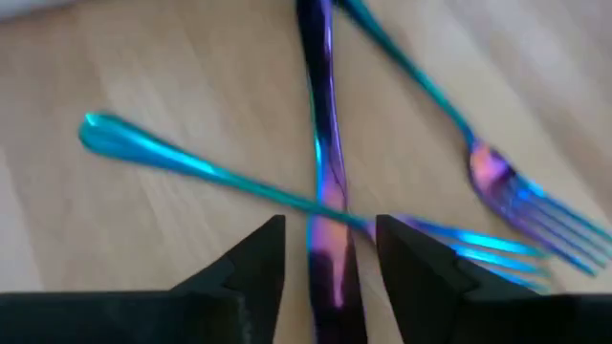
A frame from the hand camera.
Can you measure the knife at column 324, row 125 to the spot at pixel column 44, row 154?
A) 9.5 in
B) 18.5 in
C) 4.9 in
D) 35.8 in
C) 4.9 in
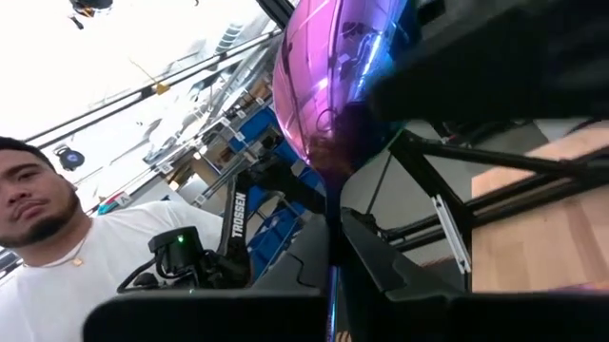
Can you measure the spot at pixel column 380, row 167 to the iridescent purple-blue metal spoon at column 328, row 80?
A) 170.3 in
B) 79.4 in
A) 170.3 in
